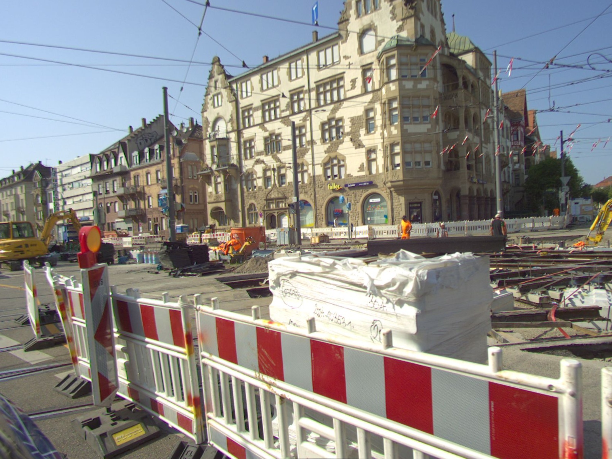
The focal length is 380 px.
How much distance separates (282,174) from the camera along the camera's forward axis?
41.2m

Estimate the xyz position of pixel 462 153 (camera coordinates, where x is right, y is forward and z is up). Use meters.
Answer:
(14.20, 33.96, 6.73)

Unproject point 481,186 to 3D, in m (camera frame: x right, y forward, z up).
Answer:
(17.91, 38.13, 4.28)

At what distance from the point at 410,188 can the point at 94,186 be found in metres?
61.8

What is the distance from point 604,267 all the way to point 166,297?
38.3 feet

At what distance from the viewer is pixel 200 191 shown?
5554 centimetres

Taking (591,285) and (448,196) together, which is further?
(448,196)

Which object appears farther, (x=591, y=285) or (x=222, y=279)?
(x=222, y=279)

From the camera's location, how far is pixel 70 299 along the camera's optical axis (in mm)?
11376

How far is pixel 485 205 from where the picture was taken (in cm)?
4003

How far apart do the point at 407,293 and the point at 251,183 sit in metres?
36.4

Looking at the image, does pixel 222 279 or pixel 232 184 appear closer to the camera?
pixel 222 279

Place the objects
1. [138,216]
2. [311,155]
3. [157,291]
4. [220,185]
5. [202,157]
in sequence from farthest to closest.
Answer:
[138,216]
[202,157]
[220,185]
[311,155]
[157,291]

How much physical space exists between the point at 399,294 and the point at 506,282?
261cm

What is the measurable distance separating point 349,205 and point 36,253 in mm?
21309

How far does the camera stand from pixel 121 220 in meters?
63.7

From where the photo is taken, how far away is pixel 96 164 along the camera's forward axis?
6971 cm

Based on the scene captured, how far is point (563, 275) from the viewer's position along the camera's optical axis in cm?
880

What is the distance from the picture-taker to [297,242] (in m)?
27.0

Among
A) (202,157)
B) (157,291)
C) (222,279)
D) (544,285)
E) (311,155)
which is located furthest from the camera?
(202,157)

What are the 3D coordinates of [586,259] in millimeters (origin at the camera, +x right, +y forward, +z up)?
(8660, 11437, -914)

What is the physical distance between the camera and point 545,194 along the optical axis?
47997mm

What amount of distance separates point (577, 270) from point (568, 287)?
1.96 metres
